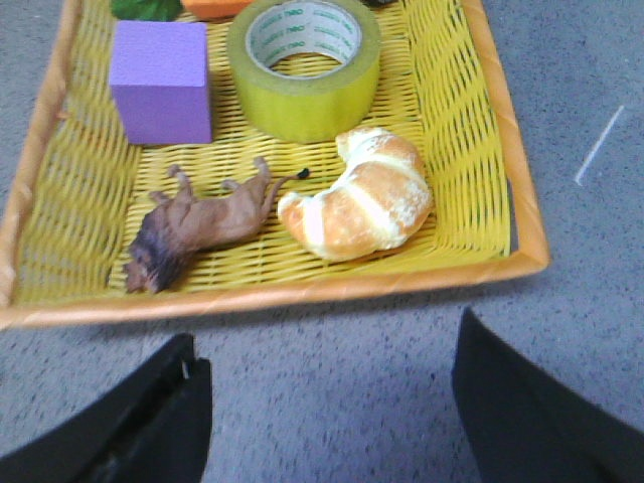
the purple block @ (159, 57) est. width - 6.0 cm
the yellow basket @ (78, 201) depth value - 31.2 cm
